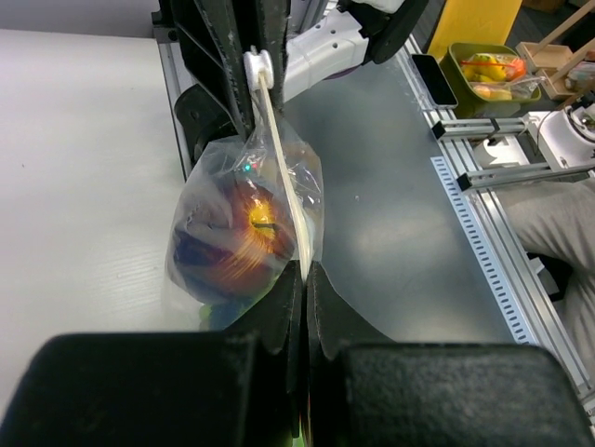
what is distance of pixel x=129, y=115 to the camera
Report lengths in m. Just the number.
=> 0.549
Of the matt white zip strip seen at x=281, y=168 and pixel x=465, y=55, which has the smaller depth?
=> matt white zip strip seen at x=281, y=168
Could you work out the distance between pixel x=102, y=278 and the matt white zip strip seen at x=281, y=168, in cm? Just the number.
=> 38.3
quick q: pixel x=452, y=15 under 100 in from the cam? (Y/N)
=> Y
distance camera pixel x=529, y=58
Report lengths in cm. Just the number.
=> 284.6
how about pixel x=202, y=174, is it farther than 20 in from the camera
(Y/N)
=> N
